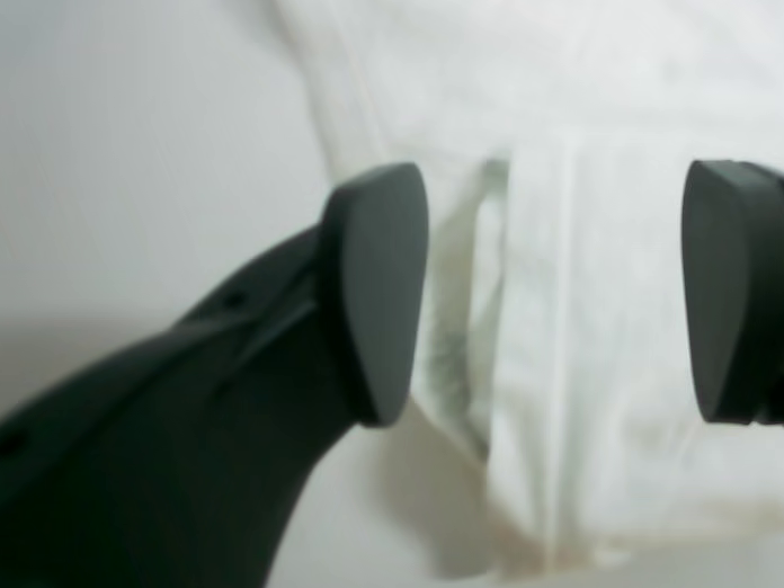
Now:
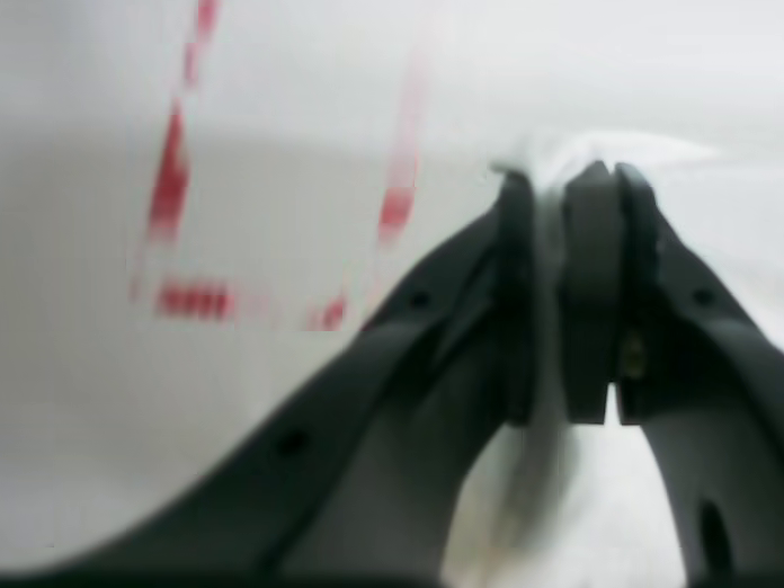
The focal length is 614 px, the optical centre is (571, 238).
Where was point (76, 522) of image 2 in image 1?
[69, 69]
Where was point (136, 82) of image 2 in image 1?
out of view
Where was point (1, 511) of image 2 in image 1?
[21, 76]
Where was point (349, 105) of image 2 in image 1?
out of view
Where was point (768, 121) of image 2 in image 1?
out of view
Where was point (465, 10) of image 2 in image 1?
out of view
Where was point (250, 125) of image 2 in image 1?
out of view
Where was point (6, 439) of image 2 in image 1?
[11, 35]
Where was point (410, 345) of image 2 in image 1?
on the gripper
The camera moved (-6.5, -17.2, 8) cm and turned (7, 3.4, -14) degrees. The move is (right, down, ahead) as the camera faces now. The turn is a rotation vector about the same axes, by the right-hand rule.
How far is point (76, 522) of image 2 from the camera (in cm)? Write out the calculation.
In image 1: (69, 69)
Lens distortion: small
Without the rotation = (69, 69) rotated by (-7, -3.4, 14) degrees = (75, 20)
Shift in y = 20 - 522 = -502 px
Pixels from centre = 20 - 238 = -218 px
Depth = (focal length · move down - pixels from centre · move ahead) / shift = (614 · (-17.2) - (-218) · 8) / (-502) = (-10560.8 - (-1744)) / (-502) = -8816.8 / (-502) = 17.6 cm
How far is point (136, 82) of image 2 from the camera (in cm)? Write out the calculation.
In image 1: out of view, so can't triangulate
Estimated depth ≈ 21.2 cm
